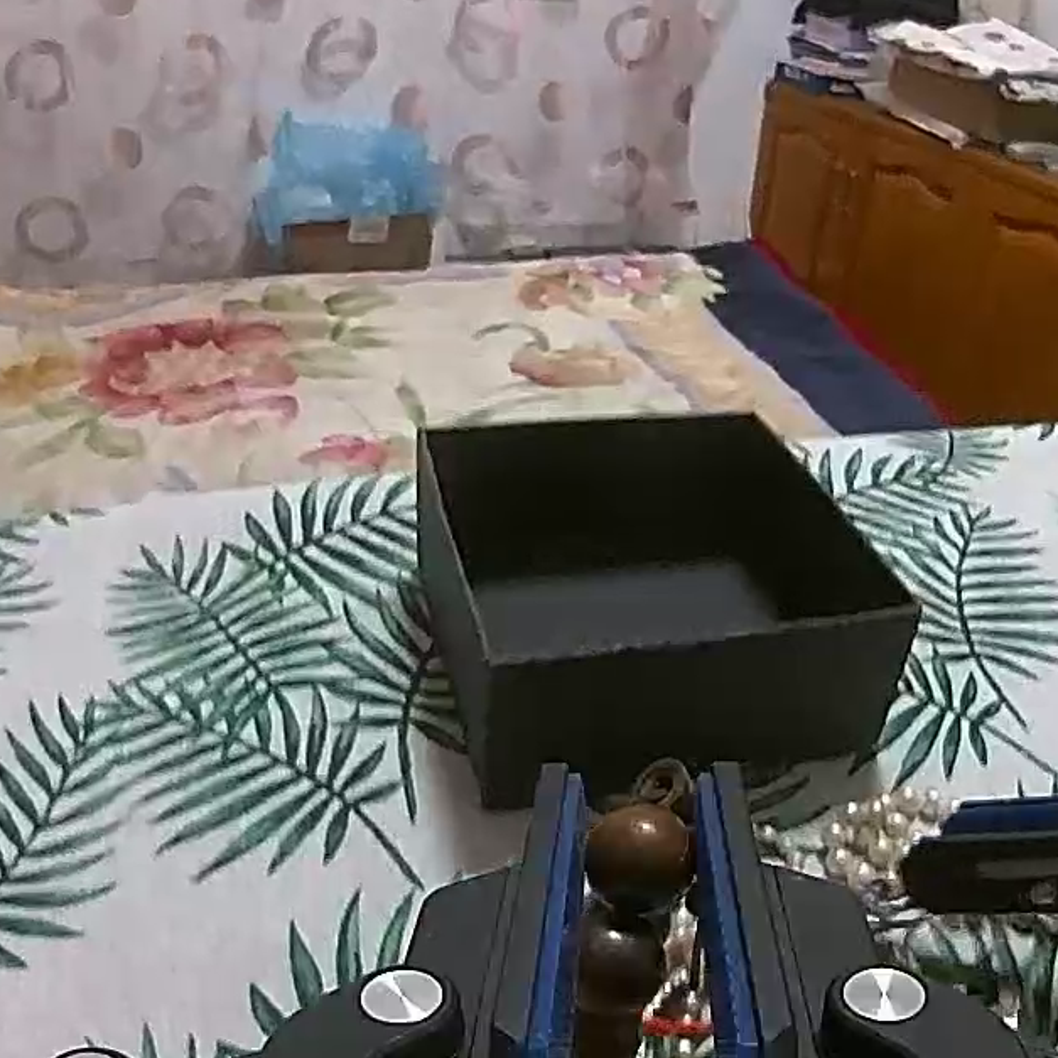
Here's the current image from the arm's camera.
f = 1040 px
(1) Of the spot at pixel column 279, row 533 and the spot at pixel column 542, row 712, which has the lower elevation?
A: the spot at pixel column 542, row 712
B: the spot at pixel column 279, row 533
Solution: B
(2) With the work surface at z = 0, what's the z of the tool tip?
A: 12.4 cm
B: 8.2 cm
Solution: A
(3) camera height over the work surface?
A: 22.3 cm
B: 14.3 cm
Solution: A
